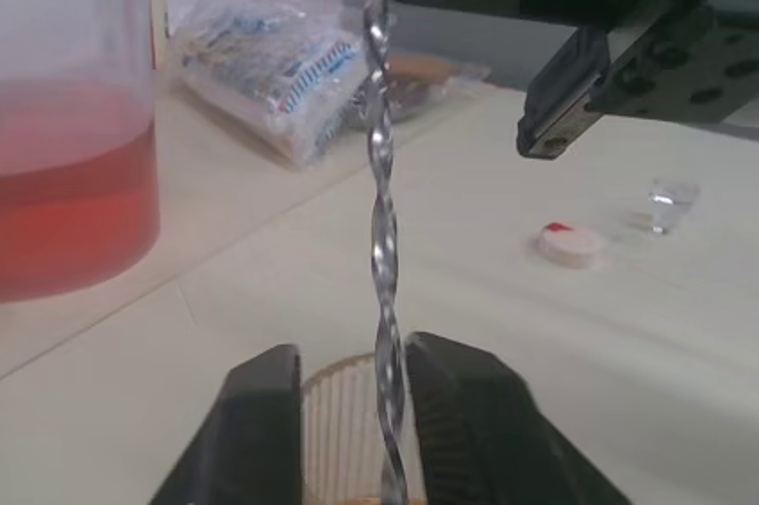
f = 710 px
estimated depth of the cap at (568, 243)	42 cm
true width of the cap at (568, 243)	4 cm
